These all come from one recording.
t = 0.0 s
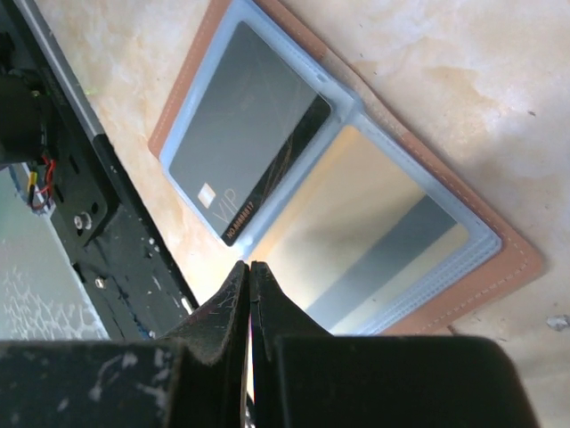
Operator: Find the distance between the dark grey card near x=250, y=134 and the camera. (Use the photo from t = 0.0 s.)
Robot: Approximately 161 mm
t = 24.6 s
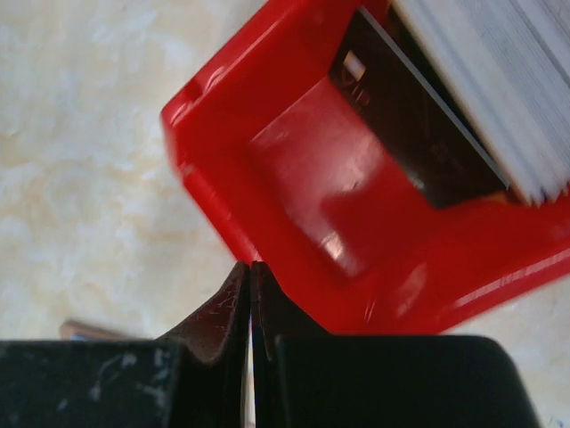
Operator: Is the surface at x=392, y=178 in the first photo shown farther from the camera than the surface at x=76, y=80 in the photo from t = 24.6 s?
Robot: No
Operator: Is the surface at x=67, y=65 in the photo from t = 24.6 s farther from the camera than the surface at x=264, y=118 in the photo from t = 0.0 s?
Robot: Yes
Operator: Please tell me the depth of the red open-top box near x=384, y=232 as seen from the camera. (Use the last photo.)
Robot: Approximately 200 mm
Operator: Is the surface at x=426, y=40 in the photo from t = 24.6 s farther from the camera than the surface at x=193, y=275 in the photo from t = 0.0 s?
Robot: No
